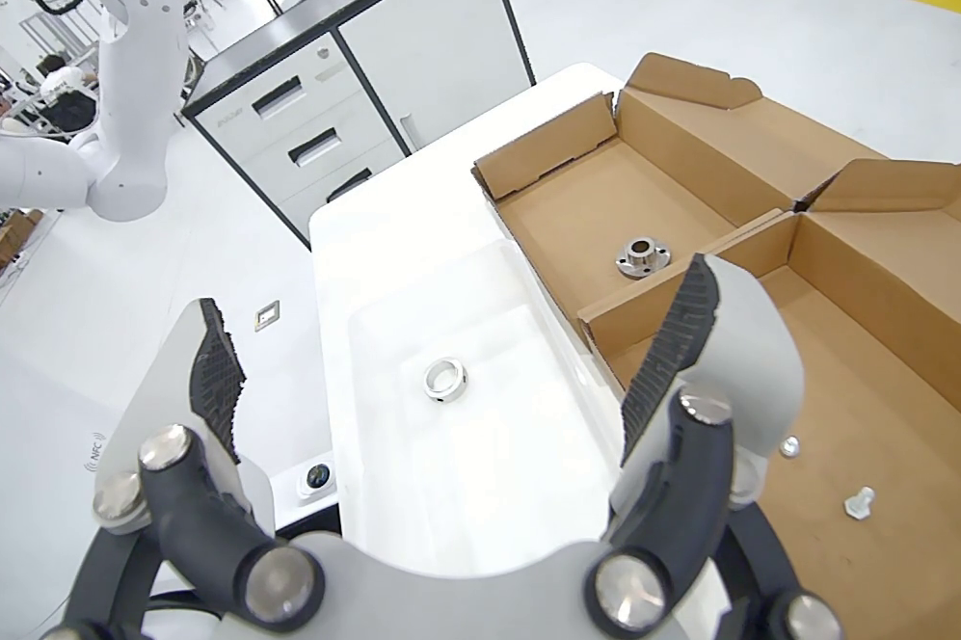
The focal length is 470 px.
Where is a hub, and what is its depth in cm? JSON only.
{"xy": [637, 256], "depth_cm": 48.9}
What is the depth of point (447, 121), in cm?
115.3
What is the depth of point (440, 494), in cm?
43.3
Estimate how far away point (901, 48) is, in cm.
142.6
